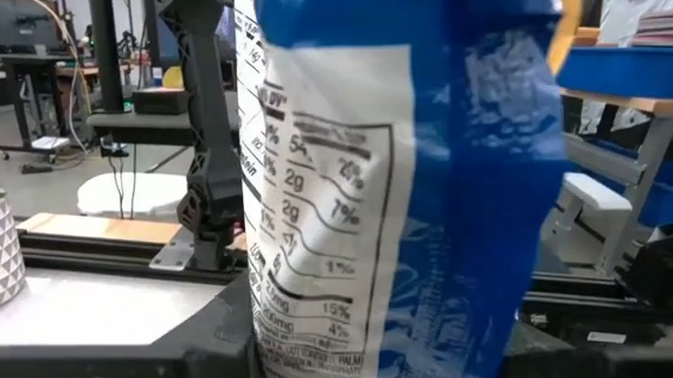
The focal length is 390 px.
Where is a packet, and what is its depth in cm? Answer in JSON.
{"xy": [403, 152], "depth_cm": 5.1}
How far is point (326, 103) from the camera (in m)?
0.052
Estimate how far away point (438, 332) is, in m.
0.061
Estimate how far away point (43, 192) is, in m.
3.108
